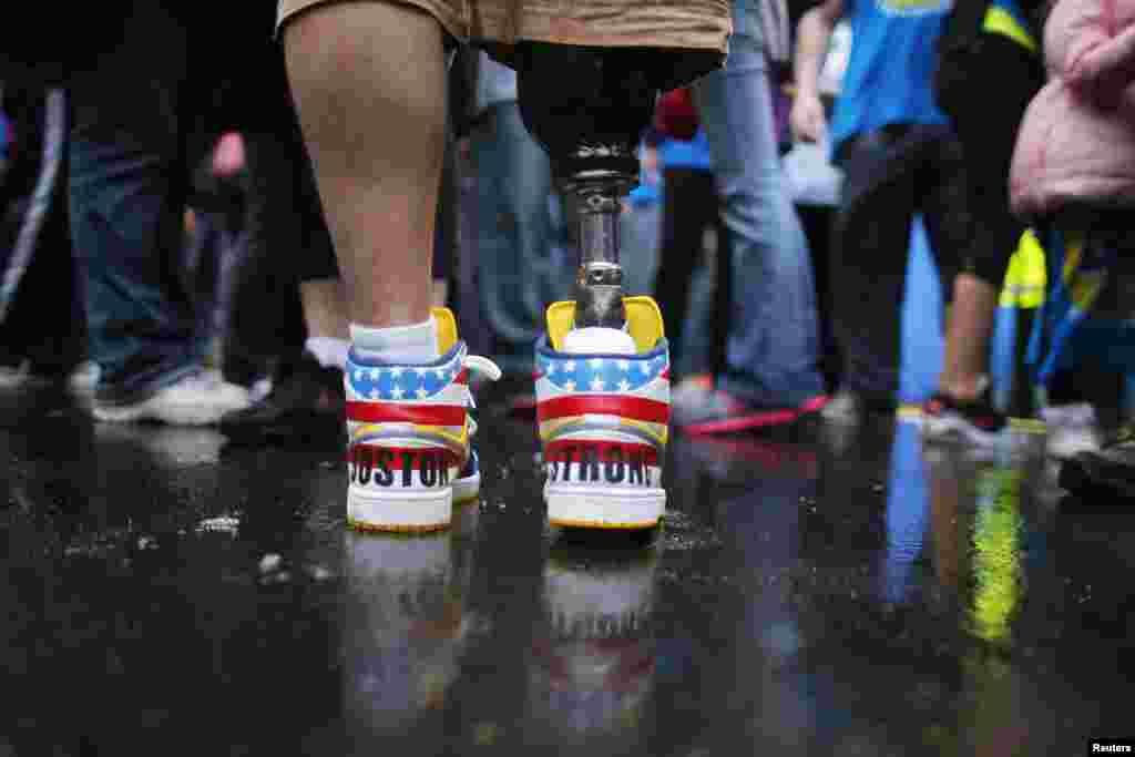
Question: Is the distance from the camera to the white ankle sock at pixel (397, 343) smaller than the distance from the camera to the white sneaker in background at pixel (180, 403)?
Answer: yes

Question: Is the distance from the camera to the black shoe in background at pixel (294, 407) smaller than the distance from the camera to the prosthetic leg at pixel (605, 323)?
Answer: no

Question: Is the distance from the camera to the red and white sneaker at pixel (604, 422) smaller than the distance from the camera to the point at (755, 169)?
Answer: yes

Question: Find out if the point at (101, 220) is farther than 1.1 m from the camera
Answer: yes

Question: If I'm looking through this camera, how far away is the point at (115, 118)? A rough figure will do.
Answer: Estimated at 191 cm.

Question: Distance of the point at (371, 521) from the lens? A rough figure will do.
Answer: It's roughly 116 cm from the lens.

